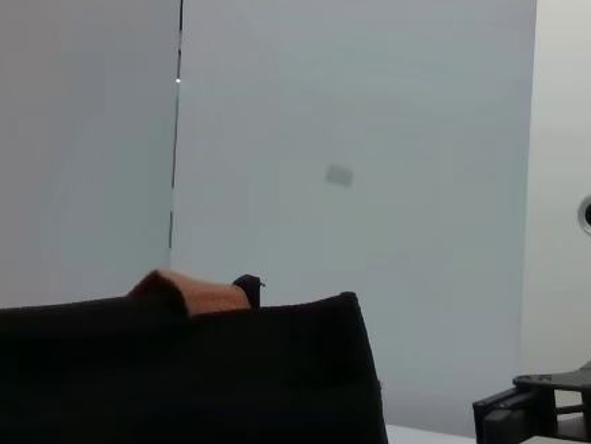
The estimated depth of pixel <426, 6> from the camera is 33.1 inches.
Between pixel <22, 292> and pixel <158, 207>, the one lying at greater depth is pixel <158, 207>.
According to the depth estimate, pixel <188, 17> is 35.7 inches from the camera.
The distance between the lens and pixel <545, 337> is 32.5 inches.
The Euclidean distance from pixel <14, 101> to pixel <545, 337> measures 21.3 inches.
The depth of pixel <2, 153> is 26.6 inches.
